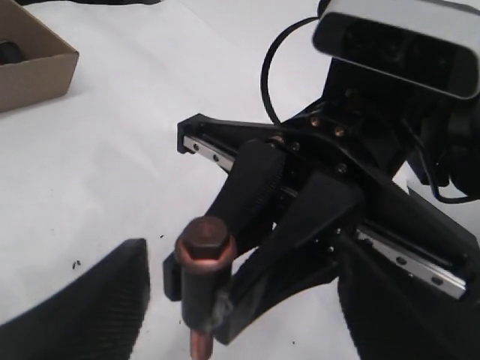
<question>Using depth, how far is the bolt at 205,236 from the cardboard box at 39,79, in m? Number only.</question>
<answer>0.297</answer>
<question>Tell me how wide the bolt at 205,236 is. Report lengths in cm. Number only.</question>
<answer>1.5</answer>
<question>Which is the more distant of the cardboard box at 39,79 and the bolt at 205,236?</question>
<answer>cardboard box</answer>
